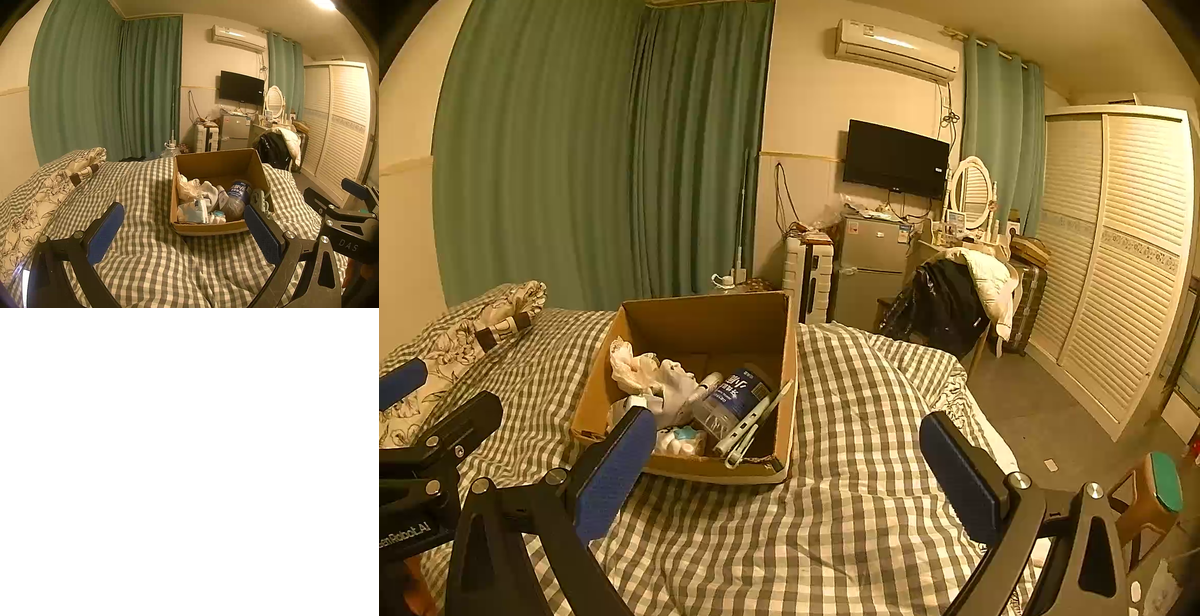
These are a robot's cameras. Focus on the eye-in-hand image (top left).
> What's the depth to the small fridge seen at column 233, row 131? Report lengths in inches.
68.9 in
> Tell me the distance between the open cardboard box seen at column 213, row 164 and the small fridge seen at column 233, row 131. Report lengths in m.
1.515 m
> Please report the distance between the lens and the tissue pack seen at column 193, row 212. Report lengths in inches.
11.5 in
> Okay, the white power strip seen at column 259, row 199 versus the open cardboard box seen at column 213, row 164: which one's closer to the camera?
The white power strip
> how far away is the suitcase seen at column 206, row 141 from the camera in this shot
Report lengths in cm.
173.9 cm
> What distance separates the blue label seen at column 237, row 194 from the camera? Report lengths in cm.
32.2 cm
